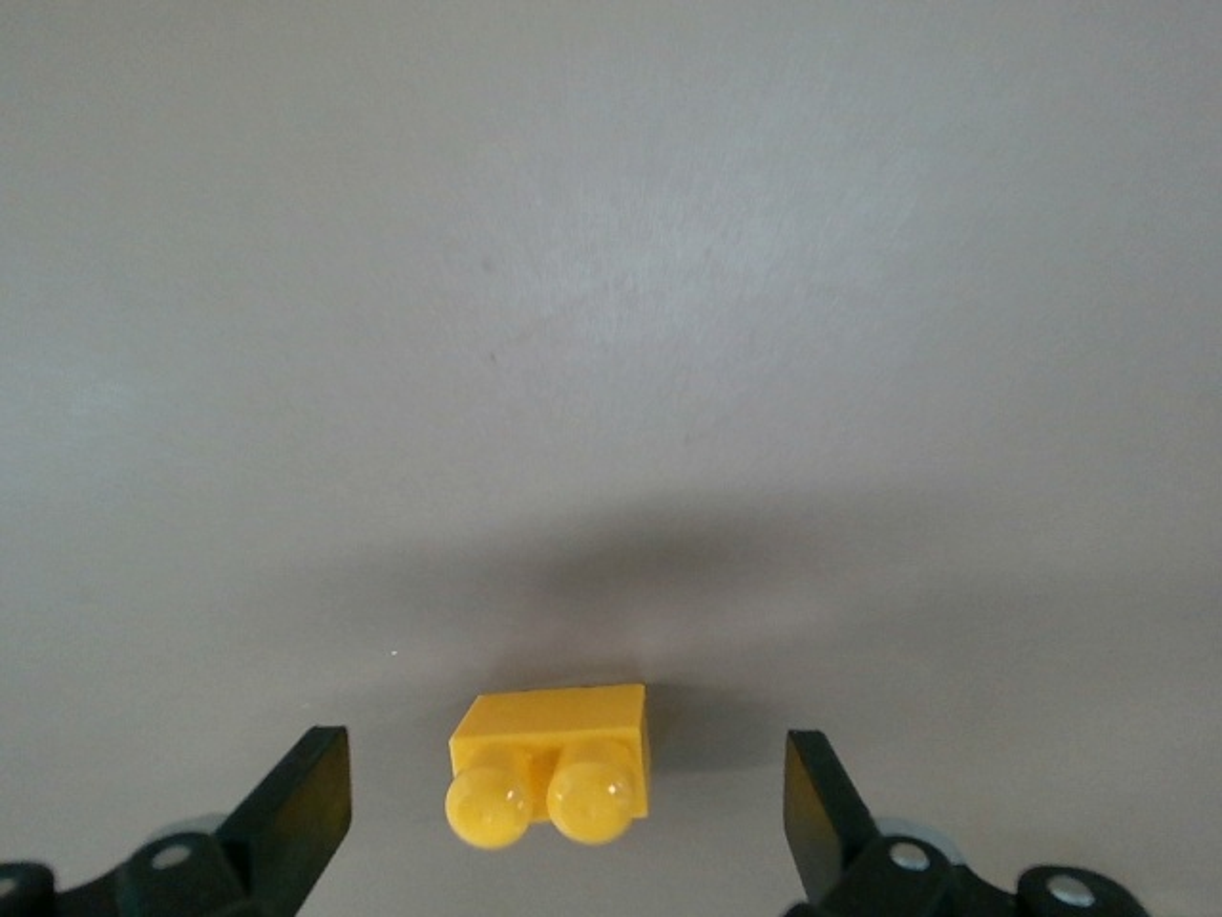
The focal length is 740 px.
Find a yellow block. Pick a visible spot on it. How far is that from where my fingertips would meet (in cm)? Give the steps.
Where the fingertips would meet: at (570, 746), depth ≈ 16.4 cm
Yellow block: at (558, 755), depth ≈ 23.7 cm
Ahead = object depth - fingertip depth = 23.7 - 16.4 = 7.3 cm
Right of the fingertips ≈ -0.8 cm
Down from the fingertips ≈ 3.0 cm
Straight-line distance = √(ahead² + right² + down²) = √(7.3² + (-0.8)² + 3.0²) = 7.9 cm
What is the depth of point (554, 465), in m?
0.265
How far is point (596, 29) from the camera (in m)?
0.250
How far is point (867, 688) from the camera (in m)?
0.265
